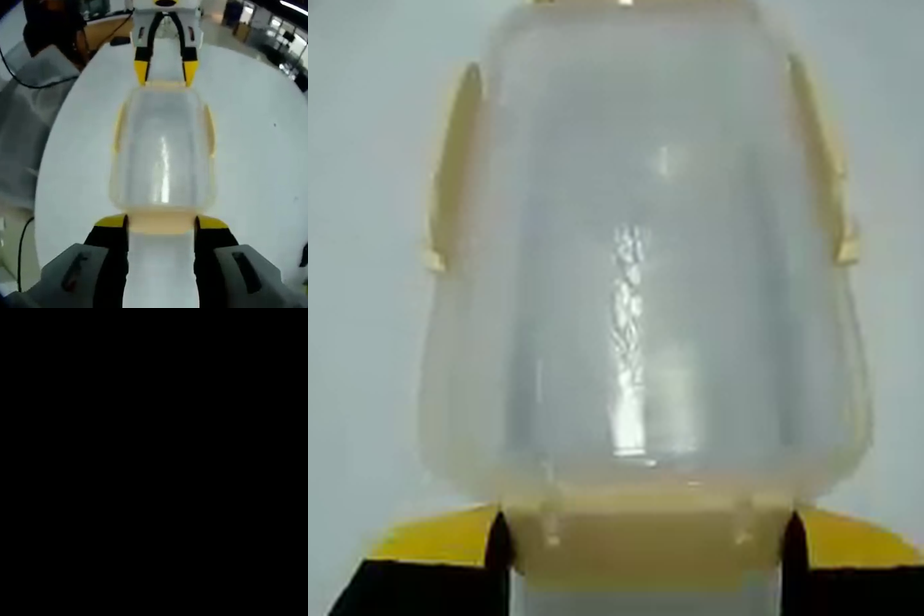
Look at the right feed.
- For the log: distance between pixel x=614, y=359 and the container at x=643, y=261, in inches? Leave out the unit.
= 1.5
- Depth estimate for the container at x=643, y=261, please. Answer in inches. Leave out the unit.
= 8.0
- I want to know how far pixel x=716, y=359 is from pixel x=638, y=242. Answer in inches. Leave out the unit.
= 2.0
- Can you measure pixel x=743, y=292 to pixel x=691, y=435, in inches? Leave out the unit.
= 2.0
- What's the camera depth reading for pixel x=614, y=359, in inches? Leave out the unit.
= 7.5
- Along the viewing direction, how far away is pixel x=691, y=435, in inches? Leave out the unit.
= 7.0
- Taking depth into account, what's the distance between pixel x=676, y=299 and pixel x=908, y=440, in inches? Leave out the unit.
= 4.2
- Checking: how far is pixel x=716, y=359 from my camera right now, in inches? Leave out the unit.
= 7.3
